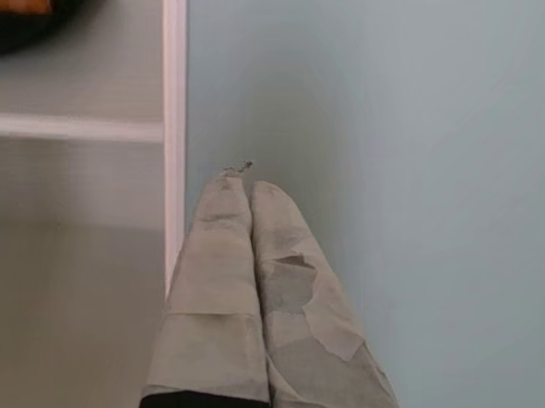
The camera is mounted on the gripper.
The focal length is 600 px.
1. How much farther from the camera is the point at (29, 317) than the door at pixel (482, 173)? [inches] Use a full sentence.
The additional distance from the camera to the point at (29, 317), beyond the door at pixel (482, 173), is 14.3 inches.
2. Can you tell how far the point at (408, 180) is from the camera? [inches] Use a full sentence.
The distance from the camera to the point at (408, 180) comes out to 20.2 inches.
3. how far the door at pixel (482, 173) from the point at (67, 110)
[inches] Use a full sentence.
The distance of the door at pixel (482, 173) from the point at (67, 110) is about 13.6 inches.
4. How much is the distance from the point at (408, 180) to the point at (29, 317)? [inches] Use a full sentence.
Between the point at (408, 180) and the point at (29, 317), the distance is 25.2 inches.
